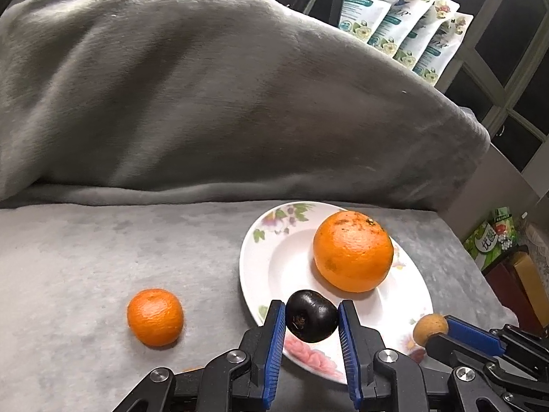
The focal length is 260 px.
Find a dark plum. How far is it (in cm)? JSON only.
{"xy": [312, 316], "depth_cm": 11.2}
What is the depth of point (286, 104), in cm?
20.1
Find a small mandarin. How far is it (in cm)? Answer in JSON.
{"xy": [155, 317], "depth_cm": 12.2}
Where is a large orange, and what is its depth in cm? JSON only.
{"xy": [353, 250], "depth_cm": 19.6}
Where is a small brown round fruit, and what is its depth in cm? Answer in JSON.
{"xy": [430, 327], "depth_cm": 15.8}
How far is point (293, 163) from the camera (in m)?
0.268
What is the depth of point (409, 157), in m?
0.324
